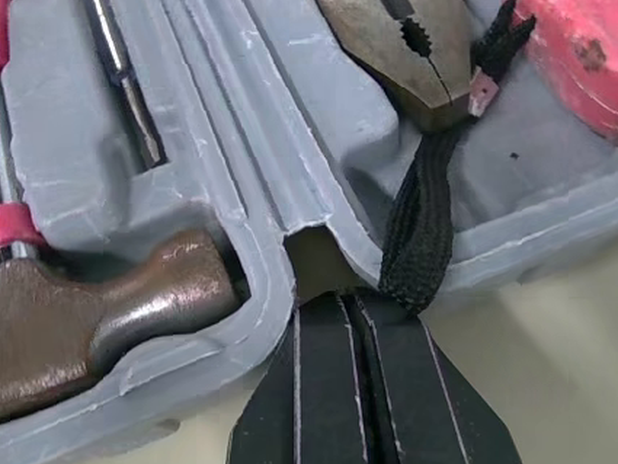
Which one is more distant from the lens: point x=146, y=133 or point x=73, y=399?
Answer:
point x=146, y=133
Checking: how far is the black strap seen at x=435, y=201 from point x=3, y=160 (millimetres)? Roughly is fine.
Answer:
79 millimetres
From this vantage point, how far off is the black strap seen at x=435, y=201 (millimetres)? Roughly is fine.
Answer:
91 millimetres
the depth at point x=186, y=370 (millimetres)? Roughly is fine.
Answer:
78 millimetres
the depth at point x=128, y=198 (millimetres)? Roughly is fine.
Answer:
99 millimetres
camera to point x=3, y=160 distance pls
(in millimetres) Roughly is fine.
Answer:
104 millimetres
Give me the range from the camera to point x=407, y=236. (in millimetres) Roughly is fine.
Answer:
87 millimetres
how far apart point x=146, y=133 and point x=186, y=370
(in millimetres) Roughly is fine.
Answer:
49 millimetres
